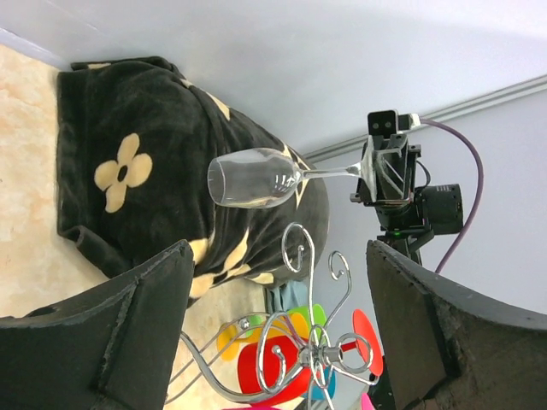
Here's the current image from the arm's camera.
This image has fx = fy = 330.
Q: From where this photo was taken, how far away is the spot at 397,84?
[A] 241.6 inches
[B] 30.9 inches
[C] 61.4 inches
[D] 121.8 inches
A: B
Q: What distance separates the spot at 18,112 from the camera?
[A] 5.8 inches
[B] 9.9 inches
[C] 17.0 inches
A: C
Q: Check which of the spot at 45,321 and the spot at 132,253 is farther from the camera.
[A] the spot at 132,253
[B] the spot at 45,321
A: A
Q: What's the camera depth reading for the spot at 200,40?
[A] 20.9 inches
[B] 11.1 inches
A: A
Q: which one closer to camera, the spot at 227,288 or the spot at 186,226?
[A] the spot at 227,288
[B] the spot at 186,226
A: B
